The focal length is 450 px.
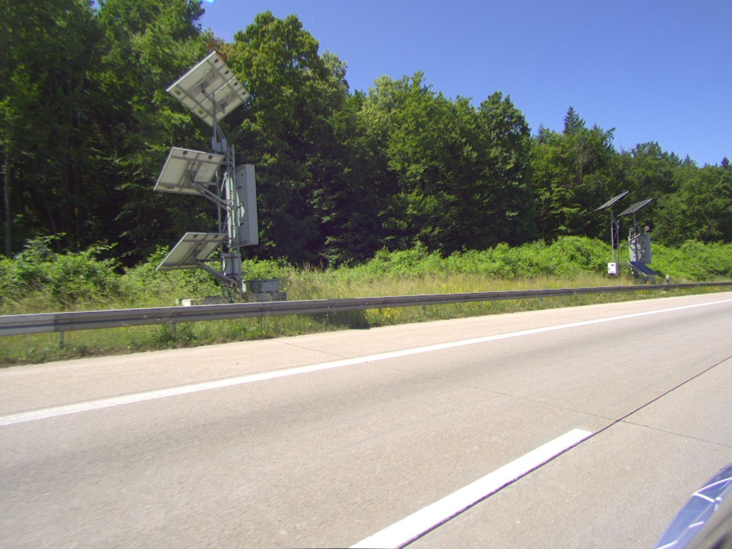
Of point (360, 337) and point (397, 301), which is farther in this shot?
point (397, 301)

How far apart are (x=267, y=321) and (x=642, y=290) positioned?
986 inches

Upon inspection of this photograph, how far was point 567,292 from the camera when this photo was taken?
2087 cm

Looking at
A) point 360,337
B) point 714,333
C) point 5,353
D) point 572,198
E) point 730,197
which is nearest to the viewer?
point 5,353

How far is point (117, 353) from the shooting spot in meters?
7.75

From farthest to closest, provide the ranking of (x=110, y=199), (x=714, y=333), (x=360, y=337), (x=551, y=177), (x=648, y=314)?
(x=551, y=177) > (x=110, y=199) > (x=648, y=314) > (x=714, y=333) > (x=360, y=337)

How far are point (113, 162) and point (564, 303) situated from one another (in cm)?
2786

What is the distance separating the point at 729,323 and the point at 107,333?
53.4ft

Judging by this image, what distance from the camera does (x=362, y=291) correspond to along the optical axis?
595 inches

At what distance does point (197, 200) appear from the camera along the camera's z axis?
23191 millimetres

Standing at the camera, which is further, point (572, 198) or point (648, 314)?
point (572, 198)

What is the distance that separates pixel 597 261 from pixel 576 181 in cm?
4041

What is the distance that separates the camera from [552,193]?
7295 centimetres

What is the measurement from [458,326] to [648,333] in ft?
14.7

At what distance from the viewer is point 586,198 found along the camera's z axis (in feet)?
220

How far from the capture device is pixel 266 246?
30.0 metres

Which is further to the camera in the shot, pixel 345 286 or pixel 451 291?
pixel 451 291

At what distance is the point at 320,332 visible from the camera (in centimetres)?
1071

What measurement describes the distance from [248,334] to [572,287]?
1660 cm

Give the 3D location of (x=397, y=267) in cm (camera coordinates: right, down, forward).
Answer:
(146, -29, 2157)

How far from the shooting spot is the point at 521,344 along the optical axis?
937 cm

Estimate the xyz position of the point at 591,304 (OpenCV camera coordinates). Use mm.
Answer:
(10056, 1270, 20885)

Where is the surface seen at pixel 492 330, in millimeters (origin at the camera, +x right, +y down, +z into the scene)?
(3149, 1341, 11596)
